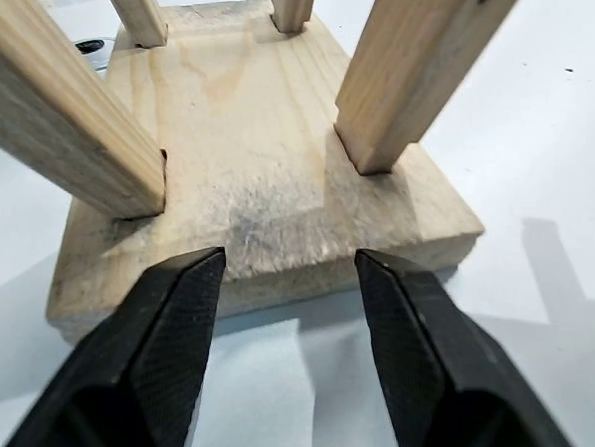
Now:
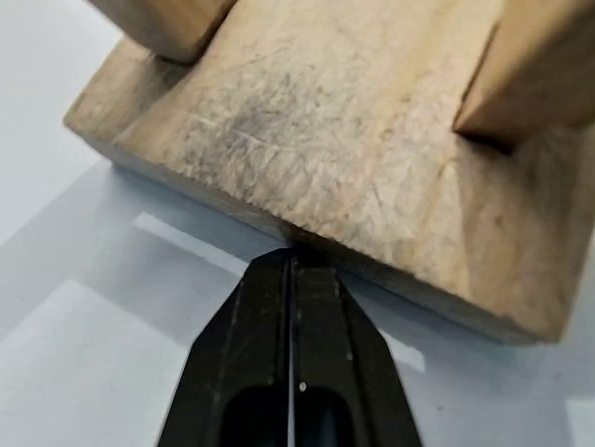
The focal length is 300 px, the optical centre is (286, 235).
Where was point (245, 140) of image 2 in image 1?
moved
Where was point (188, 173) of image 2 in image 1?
moved
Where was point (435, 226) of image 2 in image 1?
moved
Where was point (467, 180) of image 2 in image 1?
moved
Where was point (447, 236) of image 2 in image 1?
moved
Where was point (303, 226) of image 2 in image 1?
moved
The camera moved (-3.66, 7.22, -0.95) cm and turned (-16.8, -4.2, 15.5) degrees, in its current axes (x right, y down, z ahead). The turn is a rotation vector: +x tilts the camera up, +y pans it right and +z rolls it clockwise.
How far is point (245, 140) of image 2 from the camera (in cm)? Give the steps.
Same point in image 1: it moved, so can't triangulate
Estimated depth ≈ 7.9 cm
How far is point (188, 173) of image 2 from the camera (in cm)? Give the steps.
Same point in image 1: it moved, so can't triangulate
Estimated depth ≈ 8.0 cm
